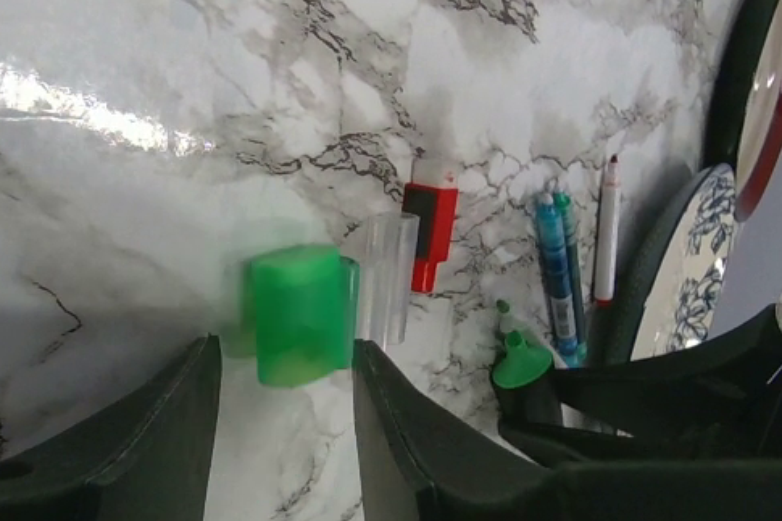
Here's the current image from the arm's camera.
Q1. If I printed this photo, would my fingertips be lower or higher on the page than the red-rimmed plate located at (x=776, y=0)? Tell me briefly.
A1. In the photo, the fingertips appear lower than the red-rimmed plate located at (x=776, y=0).

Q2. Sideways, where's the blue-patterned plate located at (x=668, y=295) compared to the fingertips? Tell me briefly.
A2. Around 10.2 in to the right.

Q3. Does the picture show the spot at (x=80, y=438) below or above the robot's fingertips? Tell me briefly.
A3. In the picture, the spot at (x=80, y=438) is below the robot's fingertips.

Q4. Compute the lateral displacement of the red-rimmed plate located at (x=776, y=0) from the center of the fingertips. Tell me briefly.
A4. Roughly 11.8 in to the right.

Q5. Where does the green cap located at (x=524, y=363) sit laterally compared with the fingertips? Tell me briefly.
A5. Should be 3.8 in to the right.

